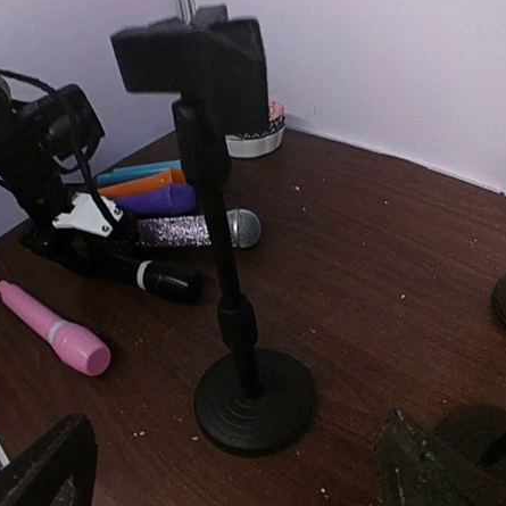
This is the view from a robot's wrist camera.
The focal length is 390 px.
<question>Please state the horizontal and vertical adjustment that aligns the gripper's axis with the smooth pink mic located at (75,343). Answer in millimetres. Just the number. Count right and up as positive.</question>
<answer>[-157, -162]</answer>
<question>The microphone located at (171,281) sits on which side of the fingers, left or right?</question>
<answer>left</answer>
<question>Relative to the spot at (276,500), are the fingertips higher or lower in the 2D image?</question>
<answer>higher</answer>
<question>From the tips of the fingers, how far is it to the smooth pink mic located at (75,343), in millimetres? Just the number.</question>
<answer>315</answer>
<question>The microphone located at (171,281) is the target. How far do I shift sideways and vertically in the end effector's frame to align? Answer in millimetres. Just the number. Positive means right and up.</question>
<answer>[-66, -134]</answer>
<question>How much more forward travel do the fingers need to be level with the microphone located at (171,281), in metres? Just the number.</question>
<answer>0.302</answer>
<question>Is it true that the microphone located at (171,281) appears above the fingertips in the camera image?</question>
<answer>yes</answer>
